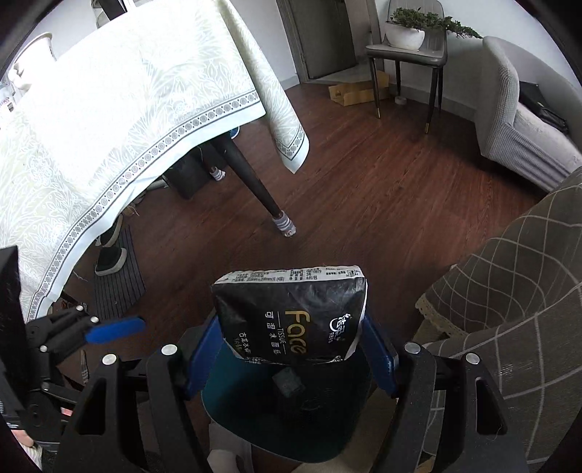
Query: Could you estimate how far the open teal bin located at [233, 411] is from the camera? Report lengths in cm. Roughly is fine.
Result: 29 cm
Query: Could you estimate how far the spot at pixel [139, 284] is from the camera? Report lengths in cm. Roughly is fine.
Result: 78 cm
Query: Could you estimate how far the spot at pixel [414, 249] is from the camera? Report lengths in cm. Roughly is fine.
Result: 60 cm
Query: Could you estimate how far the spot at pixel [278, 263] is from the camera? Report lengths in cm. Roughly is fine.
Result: 68 cm
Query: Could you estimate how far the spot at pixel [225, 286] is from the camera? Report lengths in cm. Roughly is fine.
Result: 9 cm
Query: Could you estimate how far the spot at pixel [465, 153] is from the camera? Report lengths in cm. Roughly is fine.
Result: 76 cm
